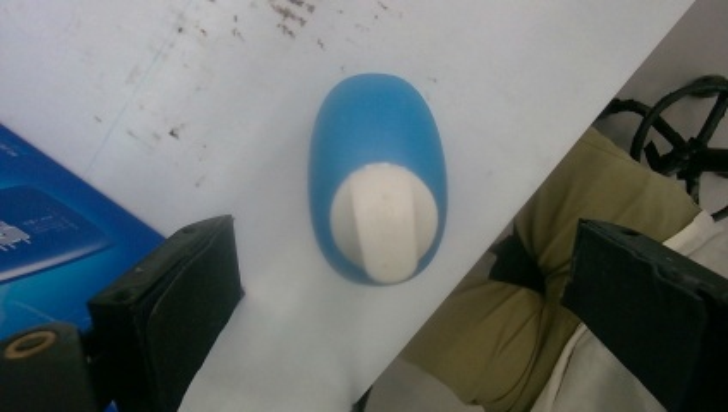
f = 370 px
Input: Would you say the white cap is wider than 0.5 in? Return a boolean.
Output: True
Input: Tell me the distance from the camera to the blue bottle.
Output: About 4.3 in
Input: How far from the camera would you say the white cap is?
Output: About 4.1 in
